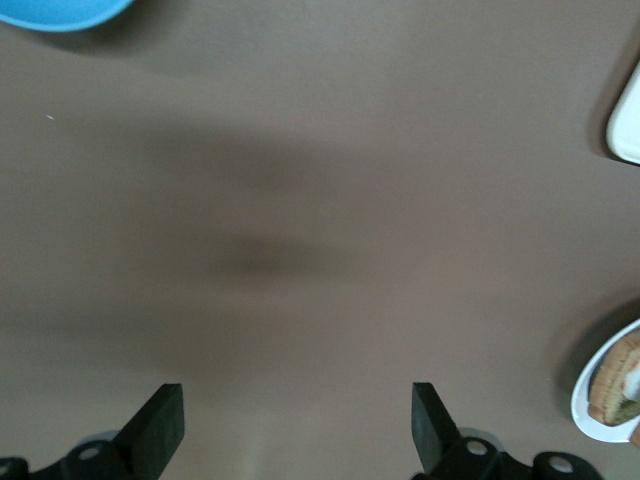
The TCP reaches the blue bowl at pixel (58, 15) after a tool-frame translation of 0.146 meters to the left, 0.191 meters up and 0.079 meters forward.
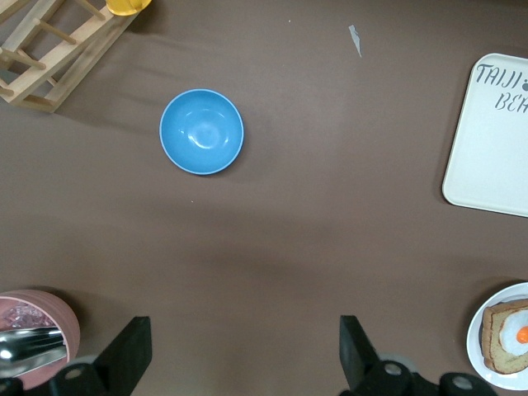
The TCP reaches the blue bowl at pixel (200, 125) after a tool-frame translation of 0.104 meters to the left, 0.158 meters up and 0.398 meters forward.
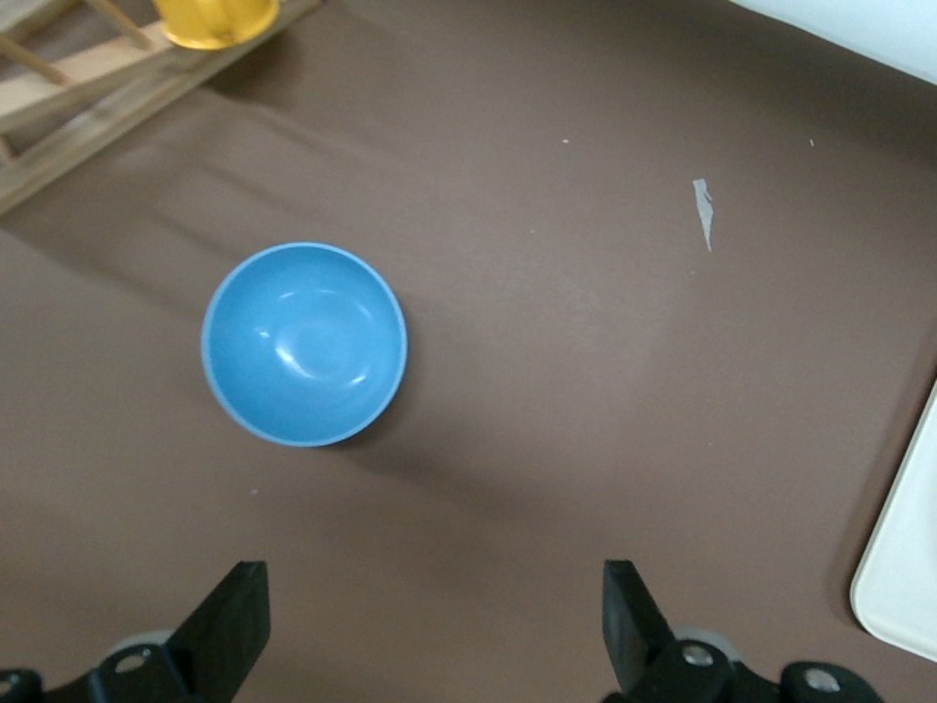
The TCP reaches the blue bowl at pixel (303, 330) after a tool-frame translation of 0.114 meters to the left, 0.060 meters up and 0.254 meters forward.
